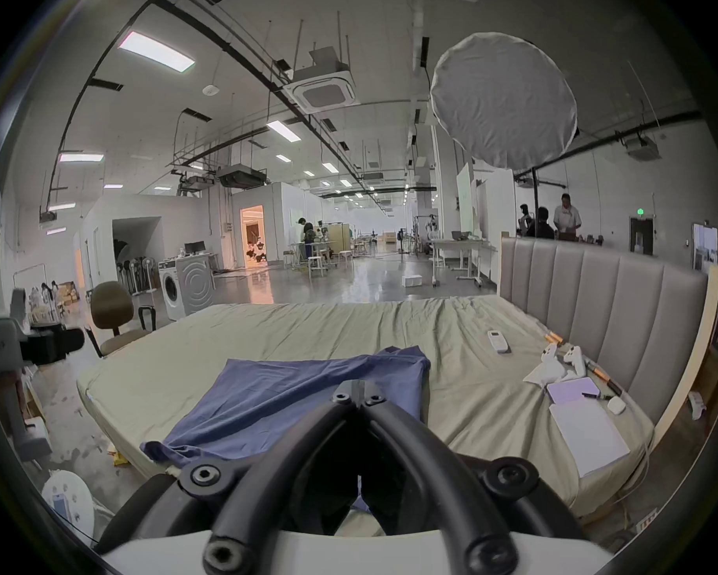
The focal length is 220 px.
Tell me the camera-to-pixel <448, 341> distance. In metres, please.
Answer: 0.73
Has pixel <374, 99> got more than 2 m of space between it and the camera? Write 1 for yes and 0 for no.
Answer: 1
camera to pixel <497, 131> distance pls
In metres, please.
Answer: 0.88
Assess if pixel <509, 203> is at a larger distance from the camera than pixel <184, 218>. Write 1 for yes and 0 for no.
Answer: 0
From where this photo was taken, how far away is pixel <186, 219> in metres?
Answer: 5.91
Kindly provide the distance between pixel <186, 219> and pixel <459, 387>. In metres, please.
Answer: 8.63
